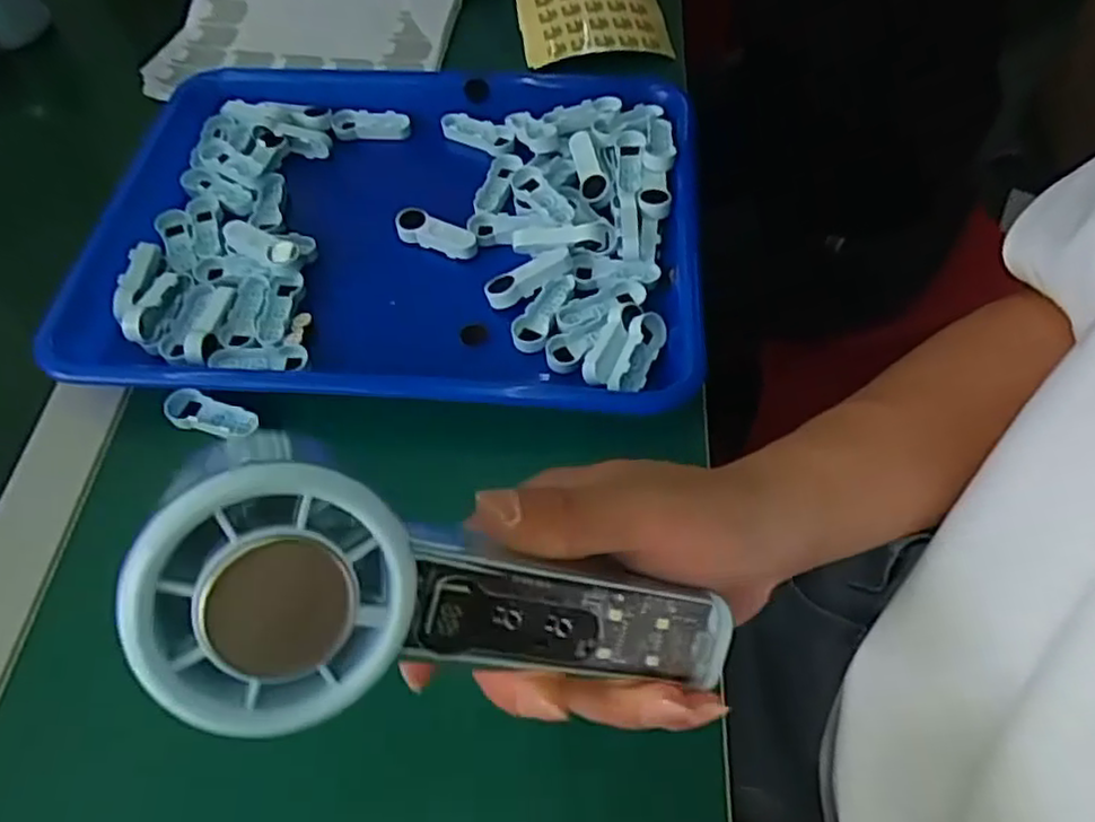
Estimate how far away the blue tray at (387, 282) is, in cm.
43.3
